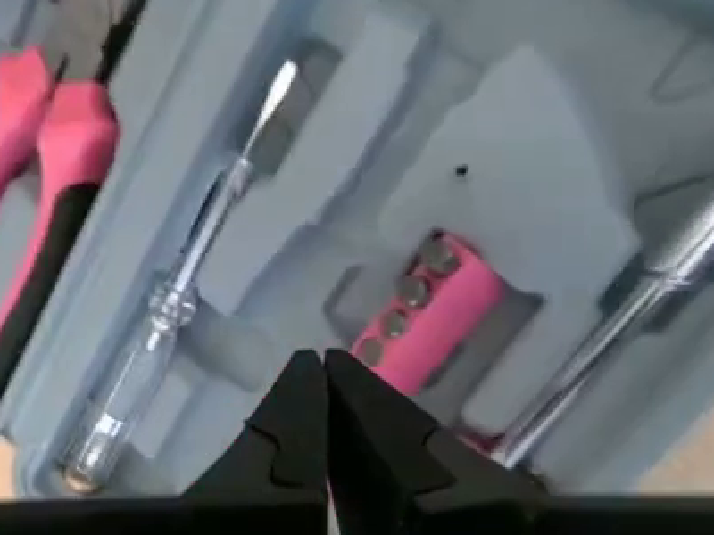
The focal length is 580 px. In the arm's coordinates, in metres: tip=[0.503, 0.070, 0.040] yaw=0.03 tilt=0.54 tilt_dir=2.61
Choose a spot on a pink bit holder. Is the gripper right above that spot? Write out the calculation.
Pink bit holder: pixel (429, 307)
Where the gripper would land: (384, 357)
Gap right in the image ≈ 0.010 m
Gap up in the image ≈ 0.013 m
Image right, in the arm's axes = (cos(yaw), sin(yaw)) = (cos(0.03), sin(0.03)) = (1.000, 0.030)
Image up, in the arm's axes = (-sin(yaw), cos(yaw)) = (-0.030, 1.000)
Move = gap right × image right + gap up × image up = 0.010 × (1.000, 0.030) + 0.013 × (-0.030, 1.000) = (0.010, 0.013) m
New position = tip + move = (0.503, 0.070) + (0.010, 0.013) = (0.513, 0.083) m
Length of the move = √(0.010² + 0.013²) = 0.016 m
Lined up (within 0.02 m)? 0.016 < 0.02, so yes
